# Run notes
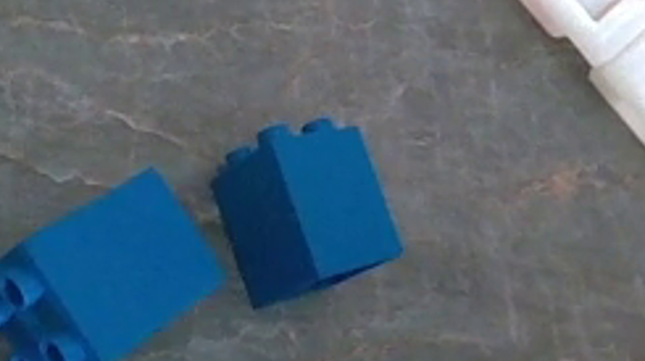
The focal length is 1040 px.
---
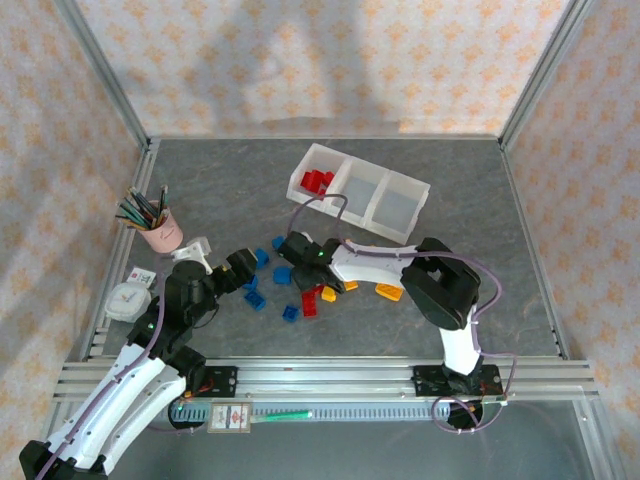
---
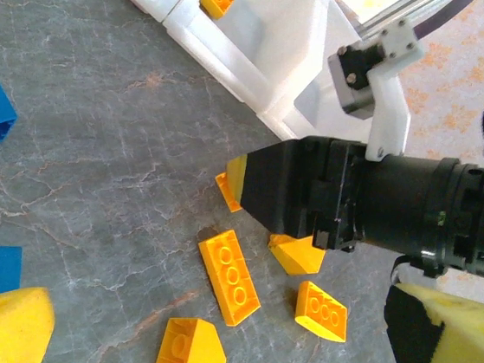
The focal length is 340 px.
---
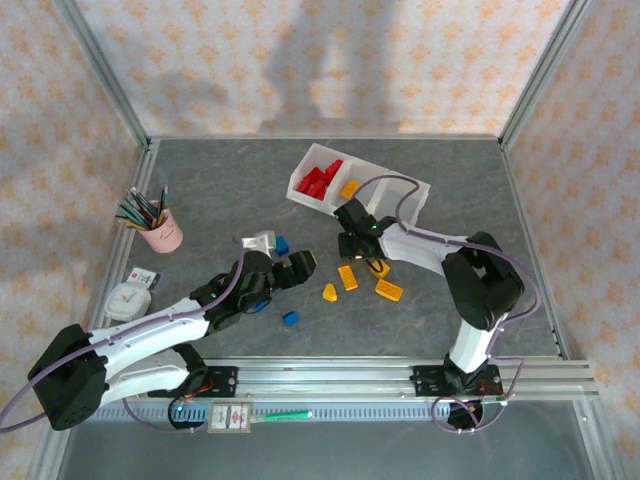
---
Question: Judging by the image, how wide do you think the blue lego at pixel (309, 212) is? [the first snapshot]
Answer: About 4.4 cm, judging by the image.

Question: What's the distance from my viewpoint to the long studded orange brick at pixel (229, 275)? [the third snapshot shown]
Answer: Roughly 25.9 cm from the viewpoint.

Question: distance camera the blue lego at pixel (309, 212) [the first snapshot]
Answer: Estimated at 26.8 cm.

